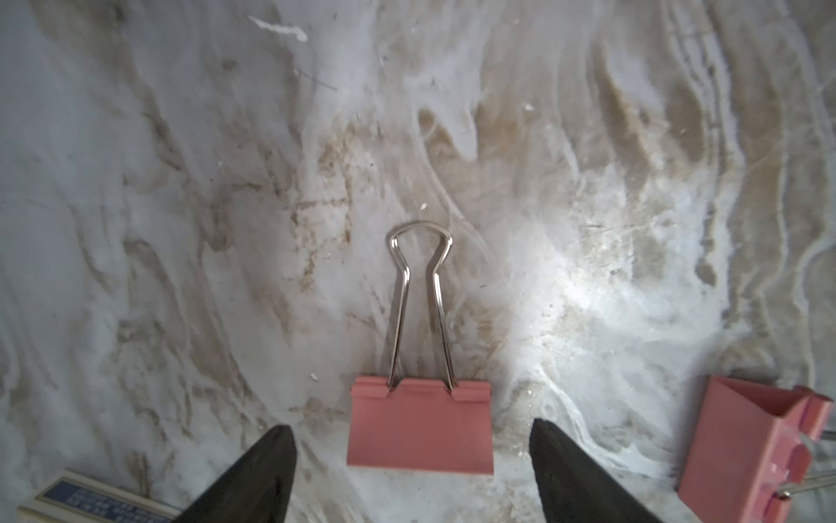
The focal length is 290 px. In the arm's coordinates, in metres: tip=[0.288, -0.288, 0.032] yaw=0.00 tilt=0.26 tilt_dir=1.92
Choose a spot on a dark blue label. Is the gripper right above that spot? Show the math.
Dark blue label: pixel (89, 497)
Where the gripper would land: (414, 425)
Offset right in the image ~ -0.157 m
Offset up in the image ~ -0.058 m
Image right, in the arm's axes = (cos(yaw), sin(yaw)) = (cos(0.00), sin(0.00)) = (1.000, 0.000)
Image up, in the arm's axes = (-sin(yaw), cos(yaw)) = (0.000, 1.000)
Move = offset right * image right + offset up * image up = -0.157 * (1.000, 0.000) + (-0.058) * (0.000, 1.000) = (-0.157, -0.058) m
Goal = tip + move = (0.288, -0.288) + (-0.157, -0.058) = (0.131, -0.346) m
Length of the move = sqrt((-0.157)**2 + (-0.058)**2) = 0.167 m
Lined up (within 0.02 m)? 0.167 >= 0.02, so no
